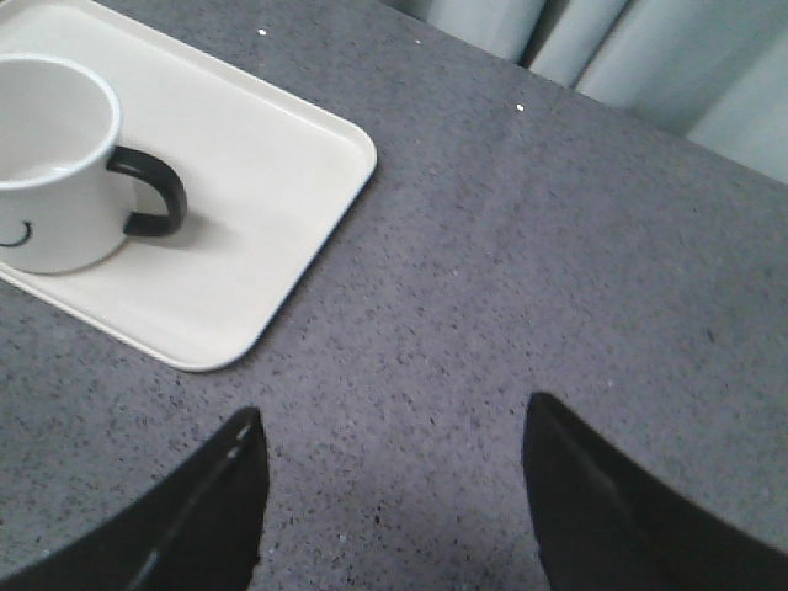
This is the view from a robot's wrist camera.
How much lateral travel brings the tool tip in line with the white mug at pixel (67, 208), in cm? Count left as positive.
+16.8
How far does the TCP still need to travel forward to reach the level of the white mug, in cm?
21.0
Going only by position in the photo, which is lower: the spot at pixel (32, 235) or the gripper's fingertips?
the gripper's fingertips
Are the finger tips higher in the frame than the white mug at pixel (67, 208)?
no
